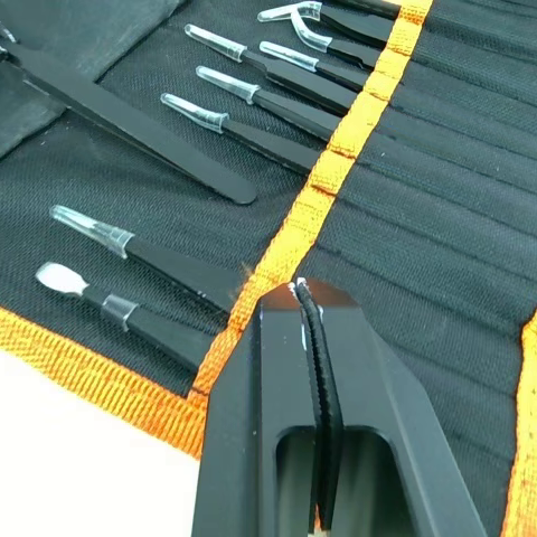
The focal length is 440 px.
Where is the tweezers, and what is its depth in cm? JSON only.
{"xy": [352, 78], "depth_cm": 15.5}
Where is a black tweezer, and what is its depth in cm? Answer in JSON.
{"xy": [281, 150], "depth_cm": 13.9}
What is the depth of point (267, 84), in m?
0.158
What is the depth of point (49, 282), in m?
0.110
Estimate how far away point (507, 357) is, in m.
0.108
